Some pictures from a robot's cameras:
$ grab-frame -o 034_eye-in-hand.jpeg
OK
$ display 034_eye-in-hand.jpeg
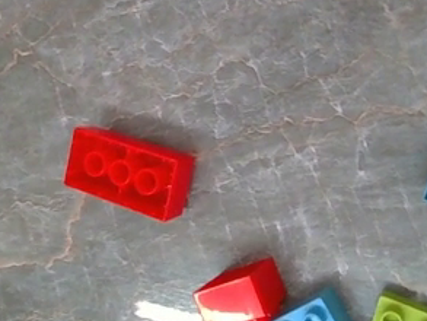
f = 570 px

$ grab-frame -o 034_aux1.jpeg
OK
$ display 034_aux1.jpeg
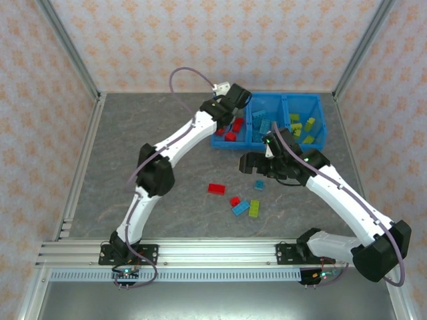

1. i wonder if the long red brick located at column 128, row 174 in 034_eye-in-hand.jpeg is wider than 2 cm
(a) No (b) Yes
b
